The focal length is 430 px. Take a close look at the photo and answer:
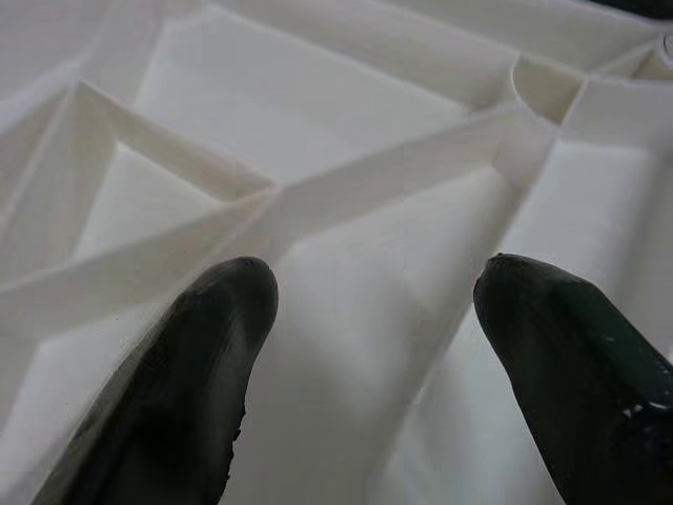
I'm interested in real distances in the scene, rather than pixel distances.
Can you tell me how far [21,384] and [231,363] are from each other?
0.118 meters

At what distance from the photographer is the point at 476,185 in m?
0.171

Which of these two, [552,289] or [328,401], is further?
[328,401]

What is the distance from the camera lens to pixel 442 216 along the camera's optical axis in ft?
0.548

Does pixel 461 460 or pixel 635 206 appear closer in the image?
pixel 461 460

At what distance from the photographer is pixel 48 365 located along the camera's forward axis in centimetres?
14.6

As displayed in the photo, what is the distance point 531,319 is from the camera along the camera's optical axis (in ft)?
0.244

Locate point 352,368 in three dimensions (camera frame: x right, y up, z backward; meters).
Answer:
(0.004, -0.039, -0.139)

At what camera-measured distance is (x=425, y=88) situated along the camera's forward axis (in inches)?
7.56

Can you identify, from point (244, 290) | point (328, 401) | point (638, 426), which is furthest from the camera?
point (328, 401)

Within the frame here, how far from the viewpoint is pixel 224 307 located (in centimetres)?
7.4

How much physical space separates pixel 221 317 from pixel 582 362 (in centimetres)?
5.7

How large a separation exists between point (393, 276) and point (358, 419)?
54mm

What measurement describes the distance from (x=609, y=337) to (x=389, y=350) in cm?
8.5

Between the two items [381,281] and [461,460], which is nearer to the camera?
[461,460]

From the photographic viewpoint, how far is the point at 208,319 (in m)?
0.069

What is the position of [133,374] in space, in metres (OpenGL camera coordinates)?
(-0.031, -0.018, -0.062)

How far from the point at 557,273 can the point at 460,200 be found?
3.58 inches

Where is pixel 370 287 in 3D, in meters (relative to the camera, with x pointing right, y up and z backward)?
(0.011, -0.014, -0.157)

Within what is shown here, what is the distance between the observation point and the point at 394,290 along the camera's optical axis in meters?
0.155

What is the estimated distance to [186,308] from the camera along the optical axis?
72mm

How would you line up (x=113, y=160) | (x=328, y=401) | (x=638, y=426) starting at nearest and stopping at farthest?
(x=638, y=426), (x=328, y=401), (x=113, y=160)

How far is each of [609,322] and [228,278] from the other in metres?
0.067
